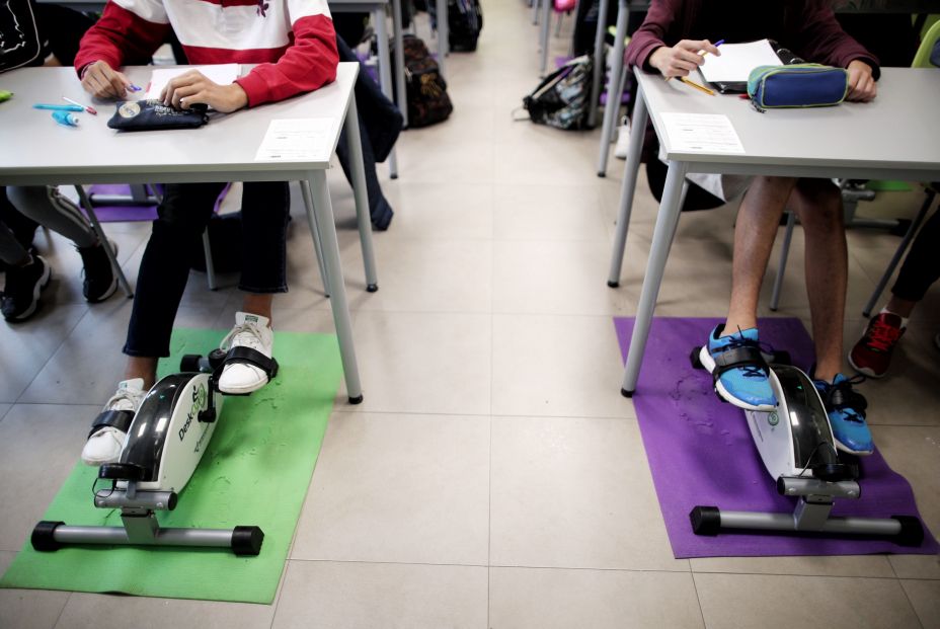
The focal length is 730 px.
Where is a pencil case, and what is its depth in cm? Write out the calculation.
Location: (797, 86)
Edges: (748, 87), (848, 84)
Apparent size = sqrt((848 - 748)**2 + (87 - 84)**2) = 100 px
Physical size ~ 20.4 cm
Depth = focal length * physical size / apparent size = 730 * 20.4 / 100 = 148.9 cm
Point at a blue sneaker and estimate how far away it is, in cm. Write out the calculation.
Location: (738, 369)
Edges: (714, 329), (765, 410)
Apparent size = sqrt((765 - 714)**2 + (410 - 329)**2) = 96 px
Physical size ~ 20.1 cm
Depth = focal length * physical size / apparent size = 730 * 20.1 / 96 = 152.8 cm
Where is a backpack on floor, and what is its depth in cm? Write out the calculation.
Location: (423, 85)
Edges: (412, 35), (433, 124)
Apparent size = sqrt((433 - 412)**2 + (124 - 35)**2) = 91 px
Physical size ~ 38.8 cm
Depth = focal length * physical size / apparent size = 730 * 38.8 / 91 = 311.3 cm
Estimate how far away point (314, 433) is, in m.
1.741
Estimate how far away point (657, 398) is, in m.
1.823
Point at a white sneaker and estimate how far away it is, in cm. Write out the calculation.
Location: (110, 435)
Edges: (92, 465), (138, 378)
Apparent size = sqrt((138 - 92)**2 + (465 - 378)**2) = 98 px
Physical size ~ 20.1 cm
Depth = focal length * physical size / apparent size = 730 * 20.1 / 98 = 149.7 cm
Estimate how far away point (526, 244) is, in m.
2.384
